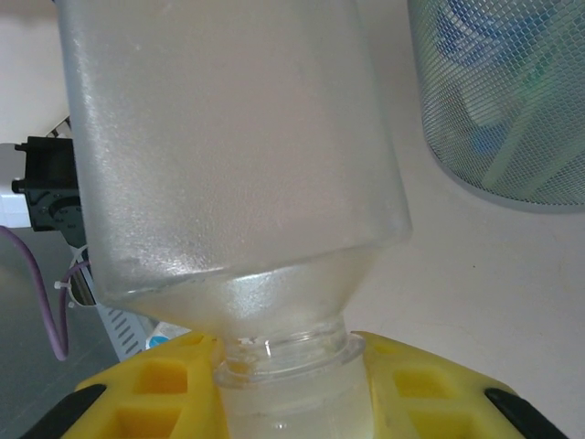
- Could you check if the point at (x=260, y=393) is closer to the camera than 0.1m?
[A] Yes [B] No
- A
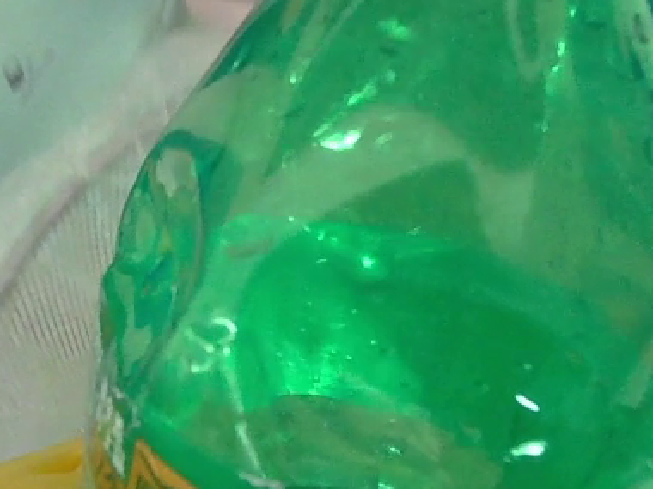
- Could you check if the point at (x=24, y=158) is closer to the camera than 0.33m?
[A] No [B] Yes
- A
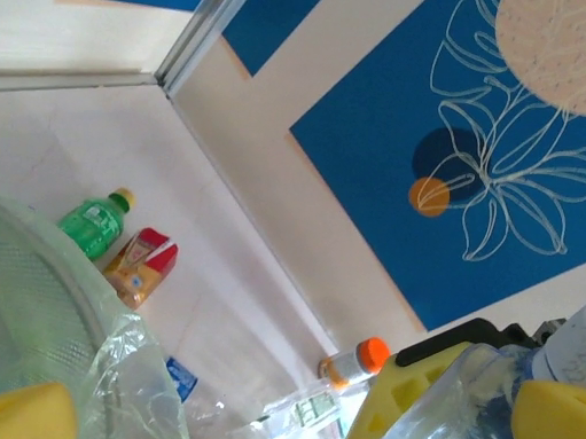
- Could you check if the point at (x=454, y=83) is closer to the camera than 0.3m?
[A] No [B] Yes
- A
